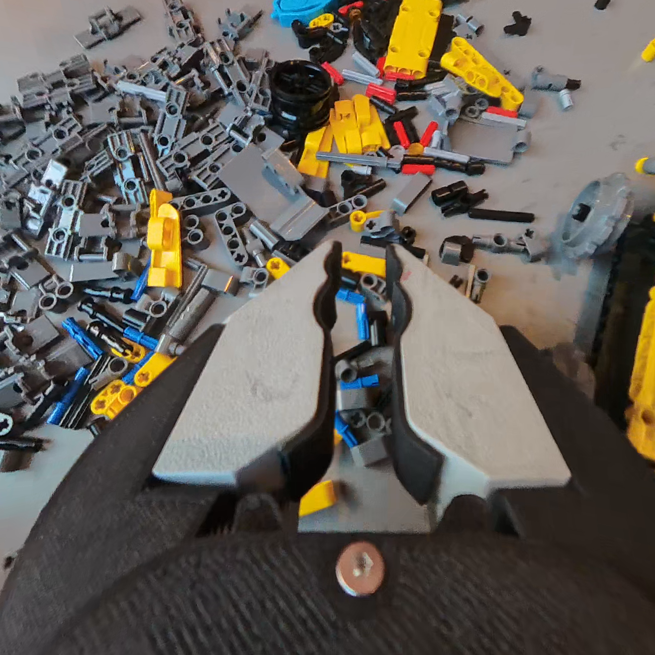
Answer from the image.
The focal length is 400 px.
What's the camera depth reading for the spot at 268,291?
Options: 0.8 inches | 4.2 inches | 2.5 inches | 1.4 inches
4.2 inches
Based on this photo, what's the distance between the spot at 340,576 and the spot at 640,234?
Options: 4.6 inches | 7.1 inches
7.1 inches
ok so the spot at 340,576 and the spot at 598,84, which one is further away from the camera in this shot
Options: the spot at 598,84 | the spot at 340,576
the spot at 598,84
